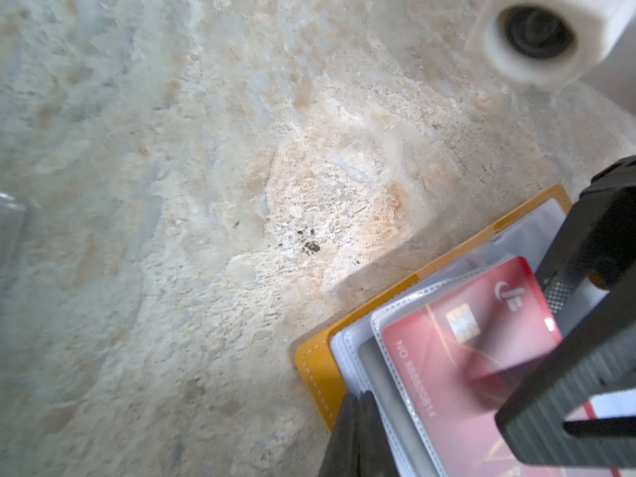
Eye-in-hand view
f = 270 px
- the red VIP card at [464, 348] above/below tool axis (wrist cam): Up: 1 inch.
